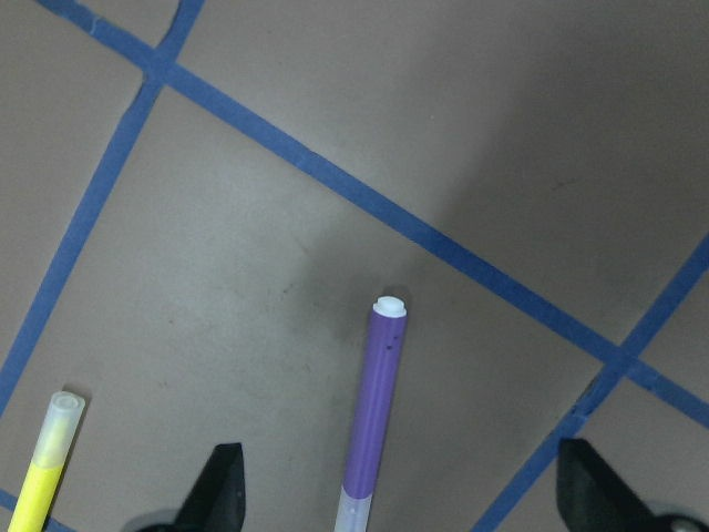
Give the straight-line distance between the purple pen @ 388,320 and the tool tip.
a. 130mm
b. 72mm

b

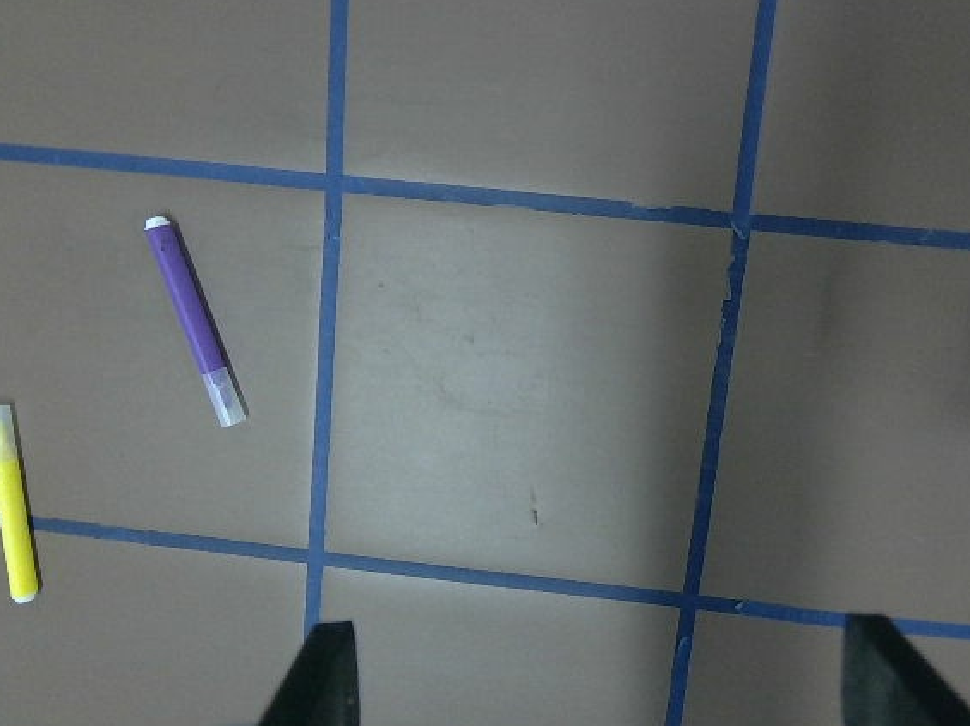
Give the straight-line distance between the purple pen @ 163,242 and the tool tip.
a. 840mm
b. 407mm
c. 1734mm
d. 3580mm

b

